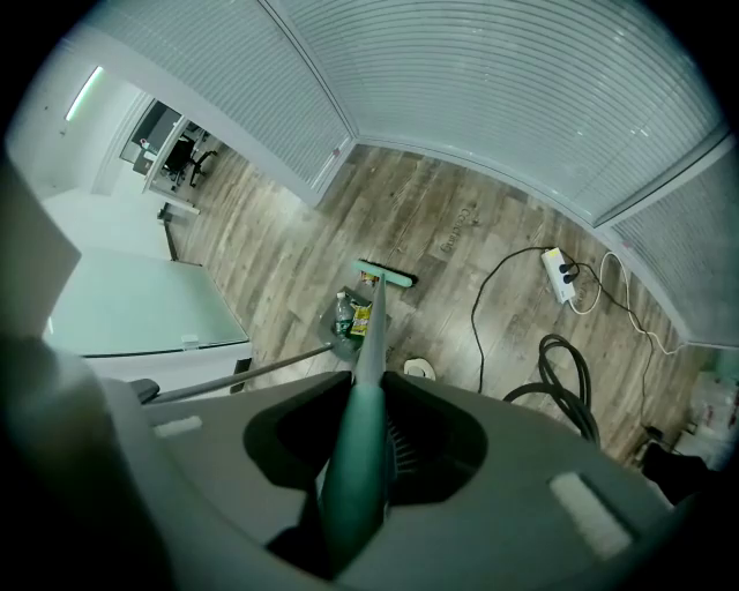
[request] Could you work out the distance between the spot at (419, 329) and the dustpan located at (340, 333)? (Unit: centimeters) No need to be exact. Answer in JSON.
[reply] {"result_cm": 35}
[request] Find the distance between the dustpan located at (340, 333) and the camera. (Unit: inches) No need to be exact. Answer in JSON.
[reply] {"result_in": 30}
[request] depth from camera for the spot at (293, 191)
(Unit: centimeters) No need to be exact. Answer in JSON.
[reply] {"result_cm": 75}
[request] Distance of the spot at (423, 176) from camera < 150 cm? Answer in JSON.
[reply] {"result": true}
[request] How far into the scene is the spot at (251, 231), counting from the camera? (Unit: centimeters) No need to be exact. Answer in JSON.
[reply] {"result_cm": 109}
